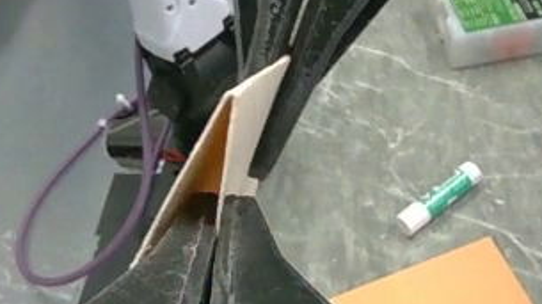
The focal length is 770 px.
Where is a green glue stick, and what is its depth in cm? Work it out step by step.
Pixel: (427, 208)
Endpoints: (400, 228), (478, 169)
Apparent span = √((478 - 400)² + (228 - 169)²) = 98 px
True span ≈ 8.4 cm
Distance from the camera = focal length · true span / apparent span = 770 · 8.4 / 98 = 66.0 cm
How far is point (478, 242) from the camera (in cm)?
62.3
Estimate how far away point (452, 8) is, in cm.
73.7
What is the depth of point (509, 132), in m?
0.687
